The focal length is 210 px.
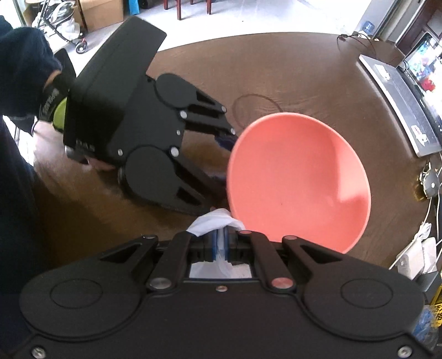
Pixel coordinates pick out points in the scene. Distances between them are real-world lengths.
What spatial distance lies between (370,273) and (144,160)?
135 millimetres

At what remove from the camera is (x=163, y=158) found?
137 mm

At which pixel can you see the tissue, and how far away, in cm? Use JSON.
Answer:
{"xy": [216, 221], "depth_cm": 12.0}

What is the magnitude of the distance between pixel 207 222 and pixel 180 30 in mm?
1989

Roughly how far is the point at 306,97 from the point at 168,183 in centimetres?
26.0

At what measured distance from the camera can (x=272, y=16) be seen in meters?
1.792

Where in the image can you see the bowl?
(298,180)

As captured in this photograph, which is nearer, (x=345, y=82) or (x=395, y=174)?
(x=395, y=174)

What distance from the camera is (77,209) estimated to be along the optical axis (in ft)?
0.590

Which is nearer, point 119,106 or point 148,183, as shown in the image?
point 119,106

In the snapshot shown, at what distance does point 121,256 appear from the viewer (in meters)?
0.077

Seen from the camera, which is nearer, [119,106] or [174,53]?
[119,106]

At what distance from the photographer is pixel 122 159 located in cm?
11.7

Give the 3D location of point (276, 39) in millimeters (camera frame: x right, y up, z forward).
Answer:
(110, 309, 343)

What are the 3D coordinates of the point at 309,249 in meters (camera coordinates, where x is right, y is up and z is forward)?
(0.038, -0.028, 0.083)

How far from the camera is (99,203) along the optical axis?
0.187m

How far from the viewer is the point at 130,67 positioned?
8.9cm

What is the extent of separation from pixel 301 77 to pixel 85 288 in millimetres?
379

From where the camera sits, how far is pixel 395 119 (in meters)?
0.322
